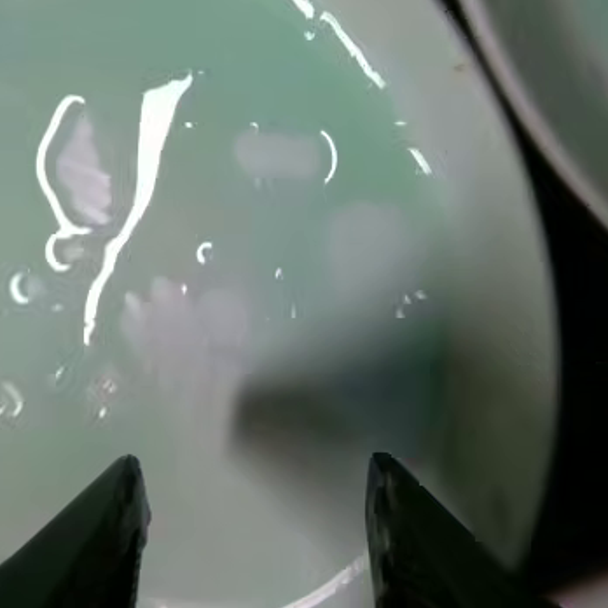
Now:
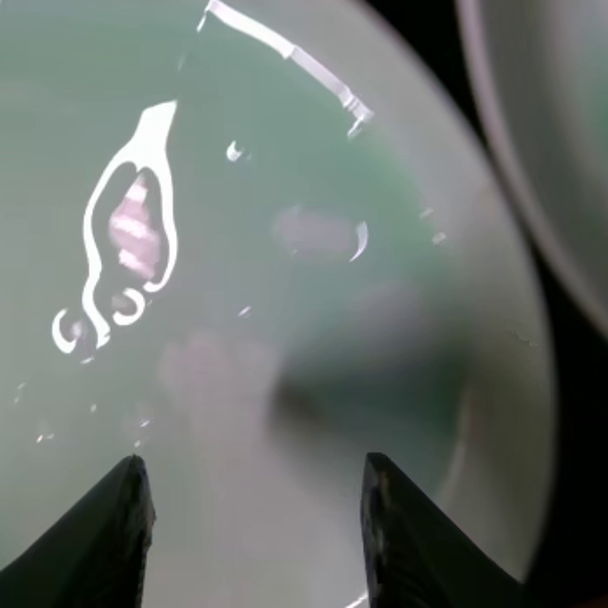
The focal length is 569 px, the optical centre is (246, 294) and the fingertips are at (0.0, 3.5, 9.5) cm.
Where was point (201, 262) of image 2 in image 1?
[162, 204]
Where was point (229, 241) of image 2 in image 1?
[190, 178]
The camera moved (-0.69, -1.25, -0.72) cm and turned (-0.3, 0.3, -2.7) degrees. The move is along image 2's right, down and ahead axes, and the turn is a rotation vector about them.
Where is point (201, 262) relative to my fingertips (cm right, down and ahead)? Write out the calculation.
Same point in image 1: (162, 204)
Lens distortion: small
With the camera's turn undone = (162, 204) rotated by (0.3, -0.3, 2.7) degrees = (163, 197)
Disparity in y = 197 − 262 = -65 px
Pixels from centre = 197 − 294 = -97 px
Depth = (focal length × move down − pixels from centre × move ahead) / disparity = (569 × (-1.25) − (-97) × (-0.72)) / (-65) = (-711.25 − 69.84) / (-65) = -781.09 / (-65) = 12.0 cm
Right of the camera = (x − centre x) × depth / focal length = (201 − 246) × 12.0 / 569 = -0.9 cm
Down from the camera = (y − centre y) × depth / focal length = (262 − 294) × 12.0 / 569 = -0.7 cm
Offset = (right, down, depth) − fingertips = (-0.9, -0.7, 12.0) − (0.0, 3.5, 9.5) = (-0.9, -4.2, 2.5) cm
If I closed now, would that point be between the fingertips? no
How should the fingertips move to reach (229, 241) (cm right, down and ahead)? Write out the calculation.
Same point in image 1: (190, 178)
Lens distortion: small
With the camera's turn undone = (190, 178) rotated by (0.3, -0.3, 2.7) degrees = (193, 172)
Disparity in y = 172 − 241 = -69 px
Pixels from centre = 172 − 294 = -122 px
Depth = (focal length × move down − pixels from centre × move ahead) / disparity = (569 × (-1.25) − (-122) × (-0.72)) / (-69) = (-711.25 − 87.84) / (-69) = -799.09 / (-69) = 11.6 cm
Right of the camera = (x − centre x) × depth / focal length = (229 − 246) × 11.6 / 569 = -0.3 cm
Down from the camera = (y − centre y) × depth / focal length = (241 − 294) × 11.6 / 569 = -1.1 cm
Offset = (right, down, depth) − fingertips = (-0.3, -1.1, 11.6) − (0.0, 3.5, 9.5) = (-0.3, -4.6, 2.1) cm
If I closed now, would that point be between the fingertips? no
